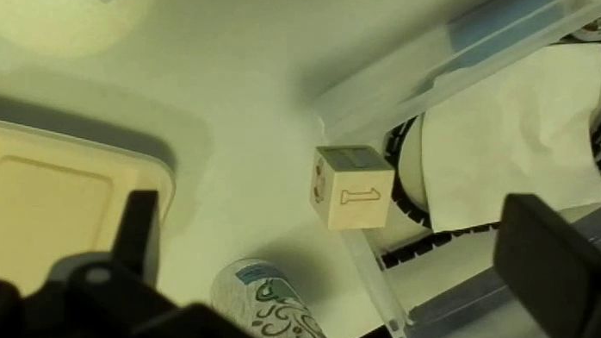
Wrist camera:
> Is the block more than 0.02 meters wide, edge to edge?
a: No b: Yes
b
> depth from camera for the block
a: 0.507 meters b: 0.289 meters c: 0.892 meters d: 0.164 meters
b
